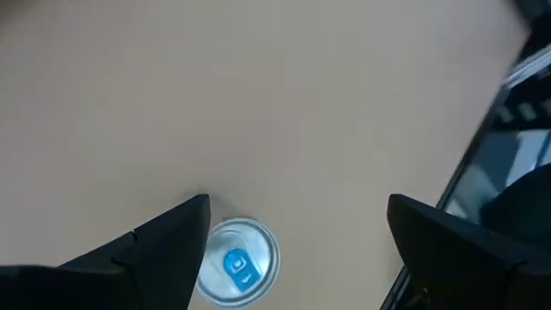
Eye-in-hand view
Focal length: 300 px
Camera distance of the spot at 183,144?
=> 11.6 inches
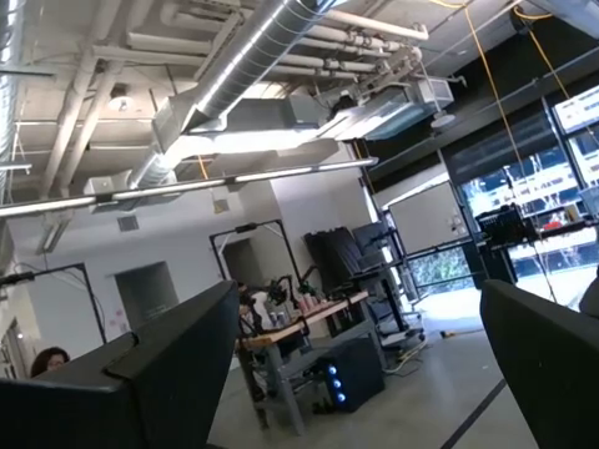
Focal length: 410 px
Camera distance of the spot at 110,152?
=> 144.6 inches
